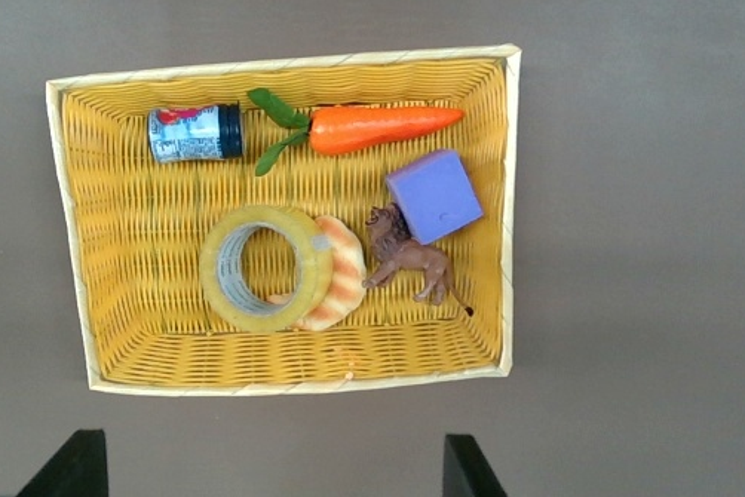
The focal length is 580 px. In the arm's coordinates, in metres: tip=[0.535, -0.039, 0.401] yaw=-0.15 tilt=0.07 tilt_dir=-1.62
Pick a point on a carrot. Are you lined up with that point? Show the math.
Carrot: pixel (349, 128)
Going straight down, the gripper lands at: (298, 238)
Gap right in the image: about 0.046 m
Gap up in the image: about 0.091 m
Image right, in the arm's axes = (cos(yaw), sin(yaw)) = (cos(-0.15), sin(-0.15)) = (0.989, -0.149)
Image up, in the arm's axes = (-sin(yaw), cos(yaw)) = (0.149, 0.989)
Move = gap right * image right + gap up * image up = 0.046 * (0.989, -0.149) + 0.091 * (0.149, 0.989) = (0.059, 0.083) m
New position = tip + move = (0.535, -0.039) + (0.059, 0.083) = (0.594, 0.044) m
Length of the move = sqrt(0.059^2 + 0.083^2) = 0.102 m
Lined up (within 0.02 m)? 0.102 >= 0.02, so no
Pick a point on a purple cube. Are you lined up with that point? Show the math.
Purple cube: pixel (431, 190)
Going straight down, the gripper lands at: (298, 238)
Gap right in the image: about 0.114 m
Gap up in the image: about 0.038 m
Image right, in the arm's axes = (cos(yaw), sin(yaw)) = (cos(-0.15), sin(-0.15)) = (0.989, -0.149)
Image up, in the arm's axes = (-sin(yaw), cos(yaw)) = (0.149, 0.989)
Move = gap right * image right + gap up * image up = 0.114 * (0.989, -0.149) + 0.038 * (0.149, 0.989) = (0.118, 0.021) m
New position = tip + move = (0.535, -0.039) + (0.118, 0.021) = (0.653, -0.018) m
Length of the move = sqrt(0.118^2 + 0.021^2) = 0.120 m
Lined up (within 0.02 m)? 0.120 >= 0.02, so no
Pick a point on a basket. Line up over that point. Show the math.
Basket: pixel (141, 214)
Going straight down, the gripper lands at: (298, 238)
Gap right in the image: about -0.152 m
Gap up in the image: about 0.012 m
Image right, in the arm's axes = (cos(yaw), sin(yaw)) = (cos(-0.15), sin(-0.15)) = (0.989, -0.149)
Image up, in the arm's axes = (-sin(yaw), cos(yaw)) = (0.149, 0.989)
Move = gap right * image right + gap up * image up = -0.152 * (0.989, -0.149) + 0.012 * (0.149, 0.989) = (-0.149, 0.035) m
New position = tip + move = (0.535, -0.039) + (-0.149, 0.035) = (0.386, -0.004) m
Length of the move = sqrt((-0.149)^2 + 0.035^2) = 0.153 m
Already lined up (within 0.02 m)? 0.153 >= 0.02, so no
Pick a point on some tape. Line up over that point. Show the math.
Tape: pixel (227, 291)
Going straight down, the gripper lands at: (298, 238)
Gap right in the image: about -0.064 m
Gap up in the image: about -0.051 m
Image right, in the arm's axes = (cos(yaw), sin(yaw)) = (cos(-0.15), sin(-0.15)) = (0.989, -0.149)
Image up, in the arm's axes = (-sin(yaw), cos(yaw)) = (0.149, 0.989)
Move = gap right * image right + gap up * image up = -0.064 * (0.989, -0.149) + (-0.051) * (0.149, 0.989) = (-0.071, -0.041) m
New position = tip + move = (0.535, -0.039) + (-0.071, -0.041) = (0.464, -0.080) m
Length of the move = sqrt((-0.071)^2 + (-0.041)^2) = 0.082 m
Already lined up (within 0.02 m)? 0.082 >= 0.02, so no
